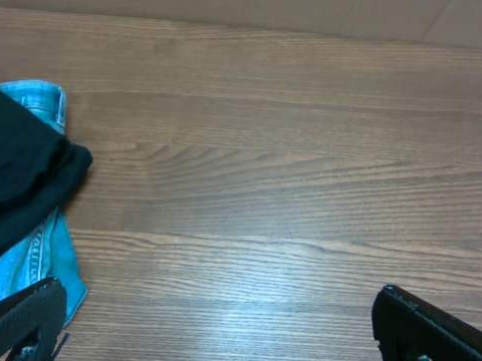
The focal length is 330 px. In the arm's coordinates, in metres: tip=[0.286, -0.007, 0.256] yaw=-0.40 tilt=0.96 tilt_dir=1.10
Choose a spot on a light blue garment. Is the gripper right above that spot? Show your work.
Light blue garment: pixel (41, 257)
Going straight down, the gripper lands at: (196, 341)
Offset right in the image ≈ -0.158 m
Offset up in the image ≈ 0.072 m
Image right, in the arm's axes = (cos(yaw), sin(yaw)) = (cos(-0.40), sin(-0.40)) = (0.921, -0.389)
Image up, in the arm's axes = (-sin(yaw), cos(yaw)) = (0.389, 0.921)
Move = offset right × image right + offset up × image up = -0.158 × (0.921, -0.389) + 0.072 × (0.389, 0.921) = (-0.118, 0.128) m
Goal = tip + move = (0.286, -0.007) + (-0.118, 0.128) = (0.168, 0.121) m
Length of the move = √((-0.118)² + 0.128²) = 0.174 m
Lined up (within 0.02 m)? 0.174 ≥ 0.02, so no
